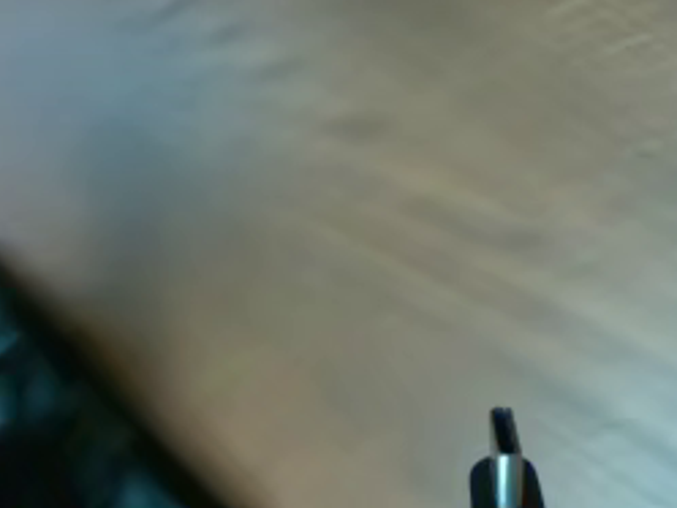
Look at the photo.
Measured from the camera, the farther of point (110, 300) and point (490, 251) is point (110, 300).
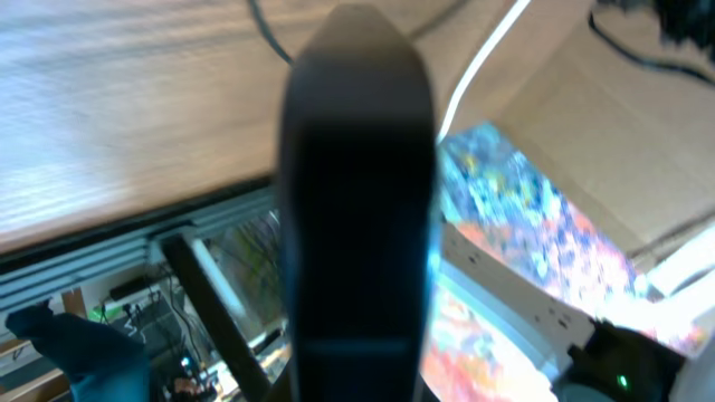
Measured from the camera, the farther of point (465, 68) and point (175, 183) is point (465, 68).
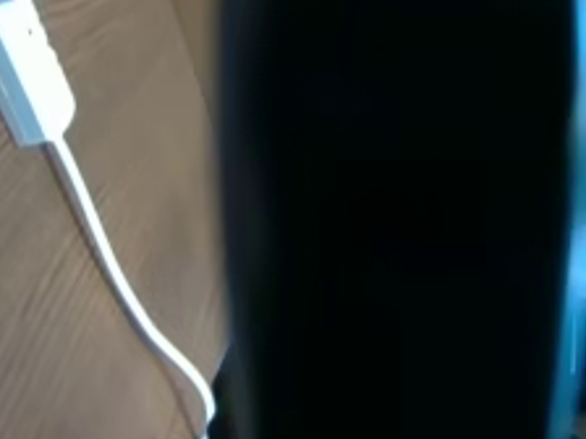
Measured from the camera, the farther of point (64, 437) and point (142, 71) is point (142, 71).
